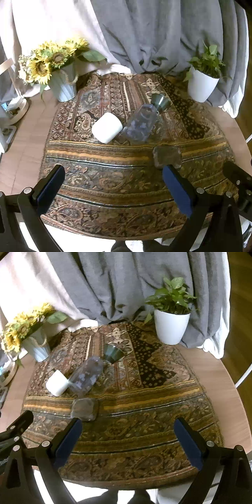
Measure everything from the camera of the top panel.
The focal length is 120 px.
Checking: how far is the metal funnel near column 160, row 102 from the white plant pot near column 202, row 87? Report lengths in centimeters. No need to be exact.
23
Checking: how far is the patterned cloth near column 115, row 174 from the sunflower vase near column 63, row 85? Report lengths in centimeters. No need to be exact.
38
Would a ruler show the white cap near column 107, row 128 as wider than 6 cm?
yes
